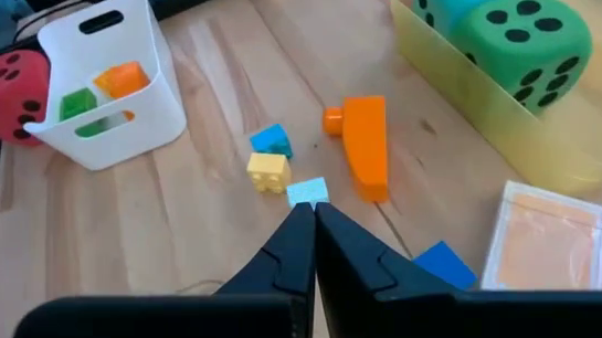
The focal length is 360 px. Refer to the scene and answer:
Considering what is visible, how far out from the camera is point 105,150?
0.360 m

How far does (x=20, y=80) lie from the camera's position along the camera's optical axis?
1.192 feet

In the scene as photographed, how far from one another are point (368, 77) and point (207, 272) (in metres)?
0.257

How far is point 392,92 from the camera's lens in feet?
1.232

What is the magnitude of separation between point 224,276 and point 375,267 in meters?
0.250

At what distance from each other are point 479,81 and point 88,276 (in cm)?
37.5

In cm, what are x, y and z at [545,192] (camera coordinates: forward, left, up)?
(27.3, -18.1, -1.7)

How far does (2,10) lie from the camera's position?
1.752 feet

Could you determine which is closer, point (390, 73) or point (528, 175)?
point (528, 175)

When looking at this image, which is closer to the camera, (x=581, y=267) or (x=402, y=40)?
(x=581, y=267)

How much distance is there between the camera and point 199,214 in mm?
331

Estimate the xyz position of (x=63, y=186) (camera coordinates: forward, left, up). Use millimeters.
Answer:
(376, 258, -19)

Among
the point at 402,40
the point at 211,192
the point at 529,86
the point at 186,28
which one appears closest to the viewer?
the point at 529,86

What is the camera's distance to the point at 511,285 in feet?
0.799

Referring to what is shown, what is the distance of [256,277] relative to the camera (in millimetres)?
63

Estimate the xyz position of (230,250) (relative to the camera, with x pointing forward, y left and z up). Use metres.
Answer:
(0.308, 0.061, -0.070)

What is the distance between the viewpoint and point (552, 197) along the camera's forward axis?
0.889 feet

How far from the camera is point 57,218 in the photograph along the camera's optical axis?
1.162 ft

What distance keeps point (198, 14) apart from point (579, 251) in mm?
515

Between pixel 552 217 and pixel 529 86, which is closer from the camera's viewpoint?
pixel 552 217

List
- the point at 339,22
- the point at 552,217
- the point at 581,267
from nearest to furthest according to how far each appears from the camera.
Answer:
the point at 581,267 → the point at 552,217 → the point at 339,22

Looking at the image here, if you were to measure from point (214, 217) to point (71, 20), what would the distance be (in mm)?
325

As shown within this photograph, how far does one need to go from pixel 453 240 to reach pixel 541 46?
15.8 cm
